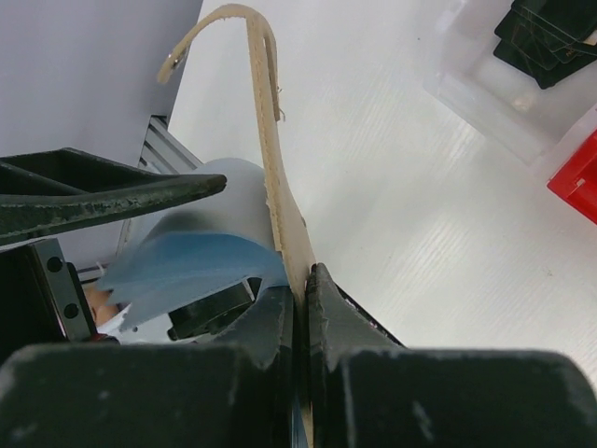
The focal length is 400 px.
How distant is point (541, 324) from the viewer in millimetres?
320

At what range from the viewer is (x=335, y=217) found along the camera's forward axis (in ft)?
1.414

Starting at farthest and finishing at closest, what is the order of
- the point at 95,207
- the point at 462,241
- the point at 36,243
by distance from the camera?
1. the point at 462,241
2. the point at 36,243
3. the point at 95,207

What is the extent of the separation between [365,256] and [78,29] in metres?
0.425

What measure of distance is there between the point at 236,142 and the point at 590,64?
36.5cm

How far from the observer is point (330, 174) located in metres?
0.427

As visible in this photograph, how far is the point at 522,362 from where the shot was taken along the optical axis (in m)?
0.033

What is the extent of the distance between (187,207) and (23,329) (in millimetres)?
89

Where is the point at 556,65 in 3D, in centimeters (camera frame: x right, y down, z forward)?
(18.7, -11.5, 28.6)

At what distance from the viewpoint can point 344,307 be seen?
9.9 cm

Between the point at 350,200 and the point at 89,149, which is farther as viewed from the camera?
the point at 89,149

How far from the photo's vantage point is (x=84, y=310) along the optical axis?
170 millimetres

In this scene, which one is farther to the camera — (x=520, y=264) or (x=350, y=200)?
(x=350, y=200)

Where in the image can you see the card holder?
(272, 168)

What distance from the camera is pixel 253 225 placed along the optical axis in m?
0.116

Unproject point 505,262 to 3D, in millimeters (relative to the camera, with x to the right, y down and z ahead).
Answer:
(173, 32, 332)

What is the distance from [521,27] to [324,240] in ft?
0.858

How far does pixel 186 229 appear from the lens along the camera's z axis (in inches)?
4.67
